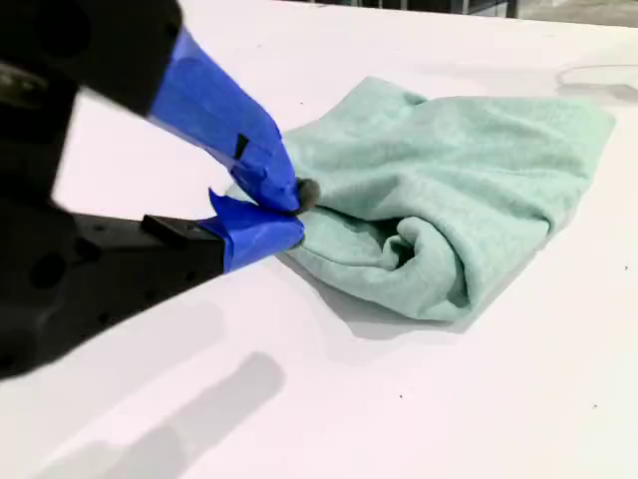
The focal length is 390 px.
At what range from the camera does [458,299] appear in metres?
0.143
